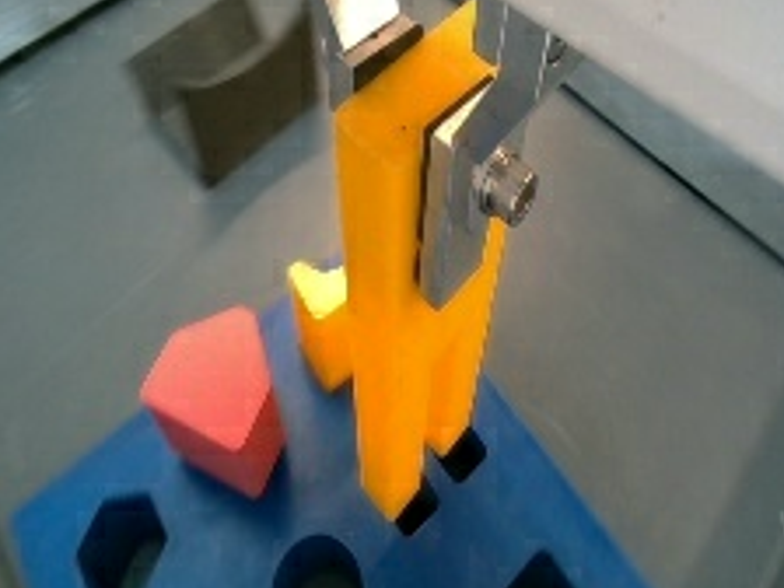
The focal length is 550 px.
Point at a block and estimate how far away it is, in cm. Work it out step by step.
Position in the image: (208, 390)
Endpoints: (158, 422), (274, 395)
Size in the image = √((274 − 158)² + (422 − 395)²) = 119 px
Actual size ≈ 5.2 cm
Depth = focal length × actual size / size in the image = 550 × 5.2 / 119 = 24.0 cm
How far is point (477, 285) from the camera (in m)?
0.174
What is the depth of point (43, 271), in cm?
39.6
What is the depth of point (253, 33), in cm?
48.8
